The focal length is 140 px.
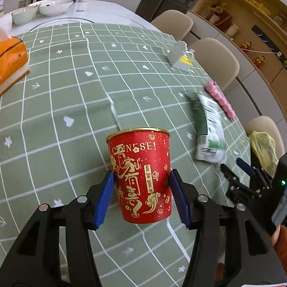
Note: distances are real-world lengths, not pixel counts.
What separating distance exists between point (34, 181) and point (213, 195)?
28.8 centimetres

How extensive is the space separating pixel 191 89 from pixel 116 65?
200mm

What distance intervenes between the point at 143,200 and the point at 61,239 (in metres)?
0.117

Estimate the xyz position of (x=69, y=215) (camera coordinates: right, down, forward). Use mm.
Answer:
(-41, 41, 60)

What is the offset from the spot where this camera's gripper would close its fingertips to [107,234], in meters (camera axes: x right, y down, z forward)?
(-0.041, 0.077, 0.001)

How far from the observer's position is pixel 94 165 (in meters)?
0.161

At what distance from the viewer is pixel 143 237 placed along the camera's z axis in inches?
5.75

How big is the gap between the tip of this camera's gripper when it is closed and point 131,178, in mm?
25

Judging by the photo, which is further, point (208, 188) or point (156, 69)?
point (156, 69)

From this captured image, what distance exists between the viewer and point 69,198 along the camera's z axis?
0.132m

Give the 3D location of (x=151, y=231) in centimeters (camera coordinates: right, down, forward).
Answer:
(1.1, 11.7, 15.4)

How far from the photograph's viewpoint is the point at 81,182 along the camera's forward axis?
146 millimetres

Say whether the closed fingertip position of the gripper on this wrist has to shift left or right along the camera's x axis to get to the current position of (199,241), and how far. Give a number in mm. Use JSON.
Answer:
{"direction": "right", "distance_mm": 28}

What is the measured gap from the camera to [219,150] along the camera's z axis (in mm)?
233

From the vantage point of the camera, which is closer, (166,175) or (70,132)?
(166,175)

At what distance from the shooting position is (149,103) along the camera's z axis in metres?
0.237

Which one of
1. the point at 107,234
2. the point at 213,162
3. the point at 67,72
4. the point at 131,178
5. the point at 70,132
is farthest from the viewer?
the point at 213,162

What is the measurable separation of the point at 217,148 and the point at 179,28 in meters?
1.205

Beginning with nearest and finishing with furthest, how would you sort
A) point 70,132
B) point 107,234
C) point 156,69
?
point 107,234 < point 70,132 < point 156,69

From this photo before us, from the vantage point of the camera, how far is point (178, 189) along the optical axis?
0.305 feet

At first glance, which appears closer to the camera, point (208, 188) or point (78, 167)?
point (78, 167)

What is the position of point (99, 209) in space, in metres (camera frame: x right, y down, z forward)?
(-0.027, 0.040, 0.073)

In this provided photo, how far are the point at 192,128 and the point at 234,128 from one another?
0.707 feet

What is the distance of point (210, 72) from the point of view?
0.778 m

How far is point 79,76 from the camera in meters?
0.198

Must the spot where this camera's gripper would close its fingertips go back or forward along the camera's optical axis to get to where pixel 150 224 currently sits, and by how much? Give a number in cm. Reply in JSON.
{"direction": "forward", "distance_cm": 2.7}

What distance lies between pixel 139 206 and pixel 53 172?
0.111 meters
